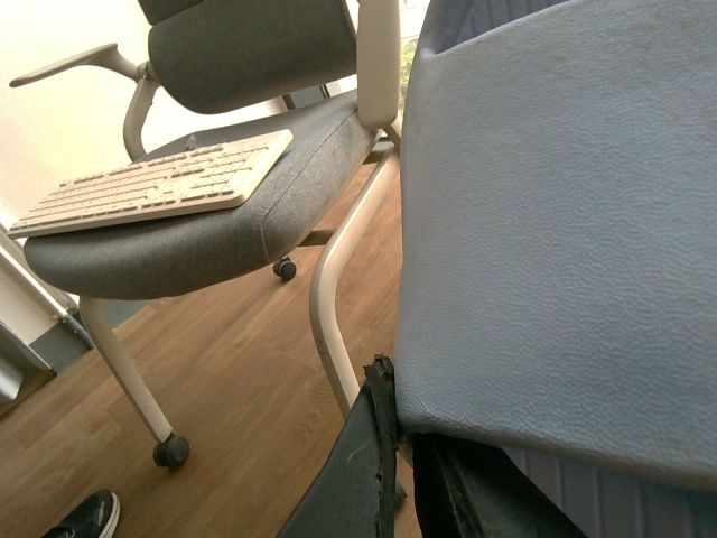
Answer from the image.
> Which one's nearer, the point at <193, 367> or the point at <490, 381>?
The point at <193, 367> and the point at <490, 381> differ in depth, and the closer of them is the point at <490, 381>.
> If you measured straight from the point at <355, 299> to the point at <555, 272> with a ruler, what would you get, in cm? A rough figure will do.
Measured point to point, the point at <355, 299> and the point at <555, 272> are 104 cm apart.
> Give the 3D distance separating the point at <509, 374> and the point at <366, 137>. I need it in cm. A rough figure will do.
A string stretched from the point at <509, 374> to the point at <366, 137> would measure 59 cm.
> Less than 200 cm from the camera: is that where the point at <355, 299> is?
yes
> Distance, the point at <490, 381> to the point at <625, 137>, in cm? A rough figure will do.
The Euclidean distance from the point at <490, 381> to the point at <625, 137> measures 4 cm.
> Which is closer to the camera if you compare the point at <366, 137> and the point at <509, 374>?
Of the point at <509, 374> and the point at <366, 137>, the one nearer the lens is the point at <509, 374>.
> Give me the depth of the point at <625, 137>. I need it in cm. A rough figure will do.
As far as I can tell, the point at <625, 137> is 6 cm from the camera.
